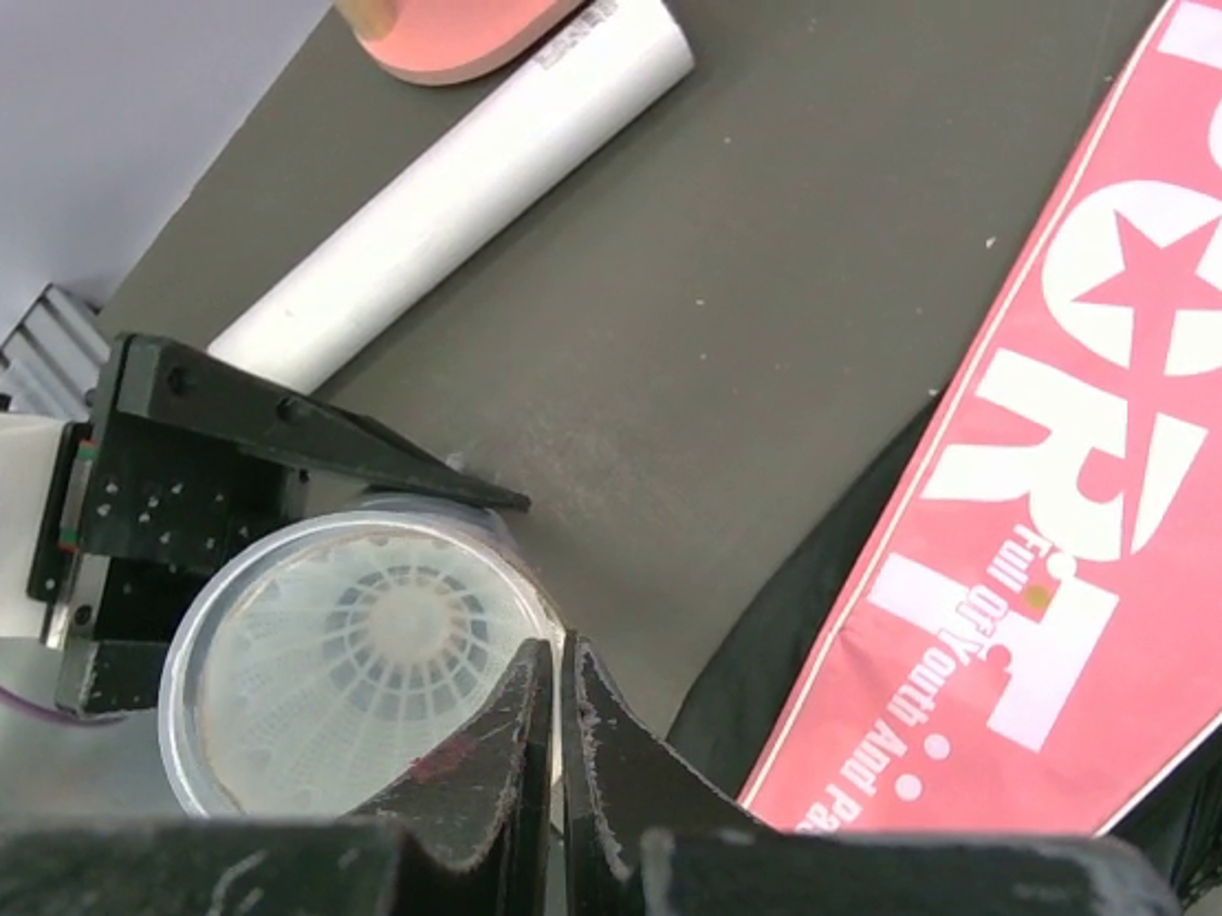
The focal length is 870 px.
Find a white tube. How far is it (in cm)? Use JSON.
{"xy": [622, 53], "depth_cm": 49.9}
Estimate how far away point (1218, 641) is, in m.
0.379
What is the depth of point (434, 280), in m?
0.556
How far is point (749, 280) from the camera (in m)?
0.507
